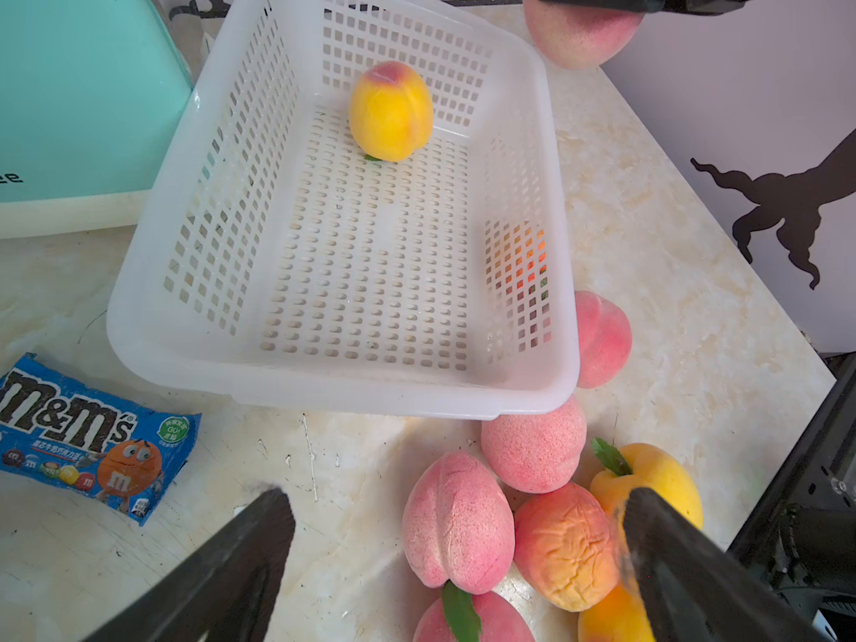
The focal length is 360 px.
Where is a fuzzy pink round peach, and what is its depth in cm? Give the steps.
Position in the image: (458, 520)
Endpoints: (404, 513), (513, 529)
Span in the image = √((513 − 404)² + (529 − 513)²) = 110 px
True span ≈ 7.1 cm
Depth = focal length × true span ÷ span in the image = 360 × 7.1 ÷ 110 = 23.2 cm
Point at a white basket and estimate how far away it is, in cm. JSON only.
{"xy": [327, 278], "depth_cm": 30.9}
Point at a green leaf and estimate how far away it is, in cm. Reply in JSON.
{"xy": [458, 609], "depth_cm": 20.6}
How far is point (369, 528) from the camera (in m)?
0.260
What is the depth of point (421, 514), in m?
0.229
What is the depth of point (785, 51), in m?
0.474
